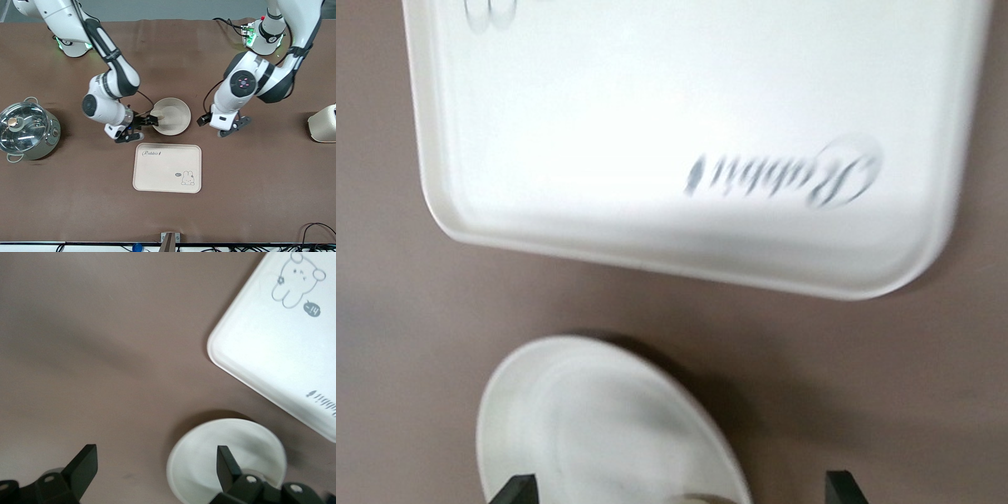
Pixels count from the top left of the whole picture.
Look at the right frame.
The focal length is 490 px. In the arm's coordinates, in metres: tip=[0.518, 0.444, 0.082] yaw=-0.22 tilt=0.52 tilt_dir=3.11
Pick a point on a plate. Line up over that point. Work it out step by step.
Plate: pixel (580, 440)
Going straight down, the gripper lands at: (772, 396)
Offset right in the picture ≈ -0.121 m
Offset up in the picture ≈ -0.049 m
Picture right, in the arm's axes = (cos(yaw), sin(yaw)) = (cos(-0.22), sin(-0.22)) = (0.976, -0.218)
Picture up, in the arm's axes = (-sin(yaw), cos(yaw)) = (0.218, 0.976)
Move = offset right × picture right + offset up × picture up = -0.121 × (0.976, -0.218) + (-0.049) × (0.218, 0.976) = (-0.129, -0.021) m
New position = tip + move = (0.518, 0.444) + (-0.129, -0.021) = (0.389, 0.423) m
Length of the move = √((-0.129)² + (-0.021)²) = 0.131 m
Lined up to begin with (within 0.02 m)? 0.131 ≥ 0.02, so no
